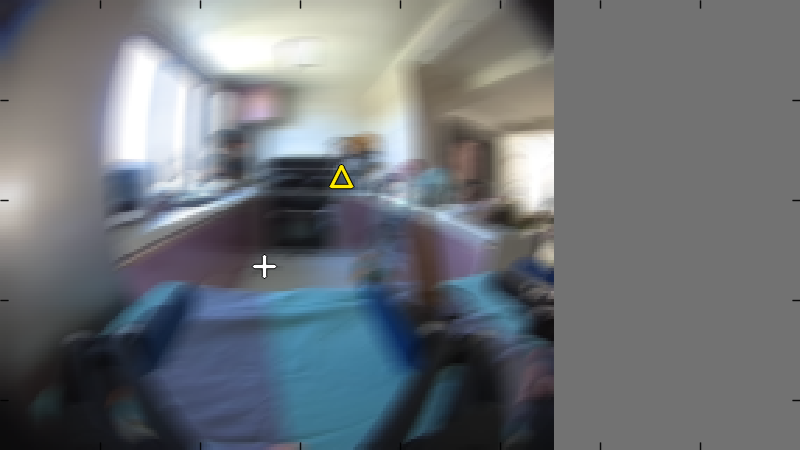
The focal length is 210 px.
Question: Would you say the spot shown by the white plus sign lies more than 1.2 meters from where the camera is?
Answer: Yes.

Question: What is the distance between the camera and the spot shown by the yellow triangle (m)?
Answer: Approx. 2.70 meters.

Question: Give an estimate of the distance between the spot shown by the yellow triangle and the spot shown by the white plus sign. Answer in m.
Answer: Approx. 1.52 meters.

